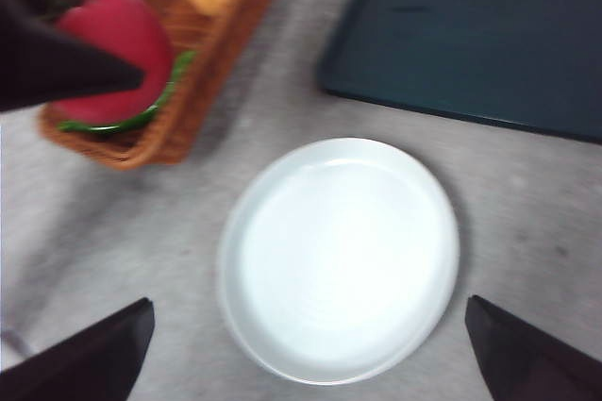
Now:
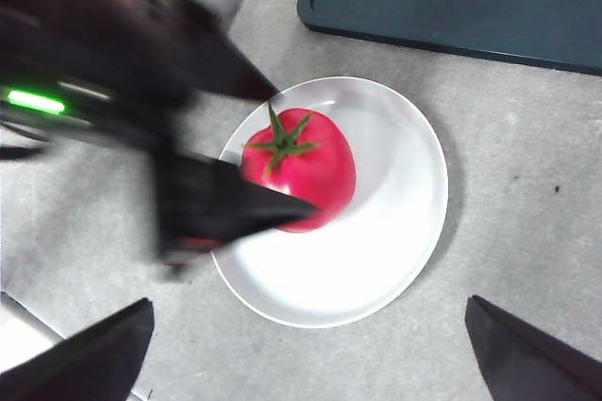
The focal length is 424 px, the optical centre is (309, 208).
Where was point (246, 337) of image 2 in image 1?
[254, 391]
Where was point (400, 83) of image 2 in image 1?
[411, 146]
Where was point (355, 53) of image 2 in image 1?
[367, 116]
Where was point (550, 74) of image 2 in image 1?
[553, 141]
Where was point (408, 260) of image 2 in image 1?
[417, 318]
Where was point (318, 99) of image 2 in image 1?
[332, 159]
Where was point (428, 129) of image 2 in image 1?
[437, 190]
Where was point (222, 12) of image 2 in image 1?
[243, 75]
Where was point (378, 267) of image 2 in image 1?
[388, 324]
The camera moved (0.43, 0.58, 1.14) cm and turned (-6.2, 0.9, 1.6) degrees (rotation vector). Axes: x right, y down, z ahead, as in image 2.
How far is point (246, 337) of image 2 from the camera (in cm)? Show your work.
Match in image 1: (254, 391)
Lens distortion: small
With the camera's turn undone = (254, 391) rotated by (6.2, -0.9, -1.6) degrees = (254, 341)
Shift in x = 254 - 246 = 8 px, too small to triangulate
Depth ~ 31.8 cm
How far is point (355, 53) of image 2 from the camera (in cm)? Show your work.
Match in image 1: (367, 116)
Lens distortion: small
With the camera's turn undone = (367, 116) rotated by (6.2, -0.9, -1.6) degrees = (359, 65)
Shift in y = 65 - 53 = 12 px
Pixels from centre = 65 - 208 = -143 px
Depth = (focal length * move down - pixels from centre * move ahead) / shift = (424 * 0.58 - (-143) * 1.14) / 12 = (245.92 - (-163.02)) / 12 = 408.94 / 12 = 34.1 cm
